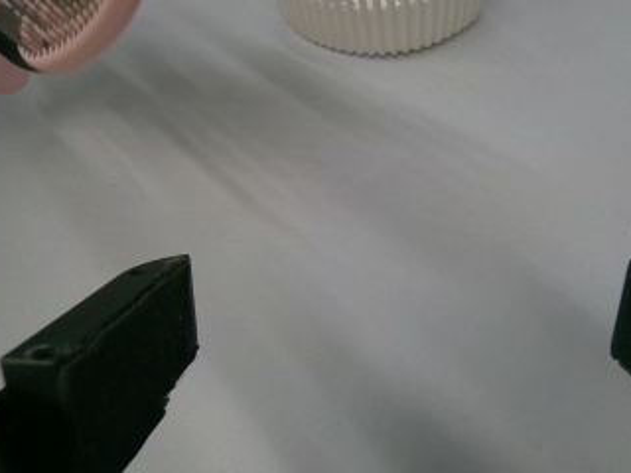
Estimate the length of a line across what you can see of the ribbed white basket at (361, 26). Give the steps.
True span ~ 10.9 cm
Edges: (292, 27), (464, 27)
Span in pixels = 464 - 292 = 172 px
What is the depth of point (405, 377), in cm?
15.0
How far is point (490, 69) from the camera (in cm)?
24.4
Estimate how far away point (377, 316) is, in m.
0.16
